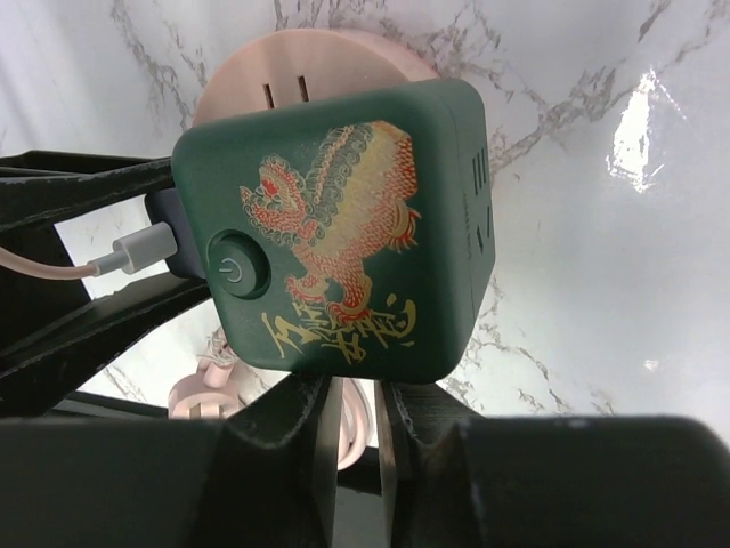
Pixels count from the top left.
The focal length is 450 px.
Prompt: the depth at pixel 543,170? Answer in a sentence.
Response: I'd estimate 14.4 centimetres.

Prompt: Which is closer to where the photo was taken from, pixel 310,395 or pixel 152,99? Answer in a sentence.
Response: That would be pixel 310,395.

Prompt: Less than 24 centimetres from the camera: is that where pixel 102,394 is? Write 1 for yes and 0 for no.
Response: 0

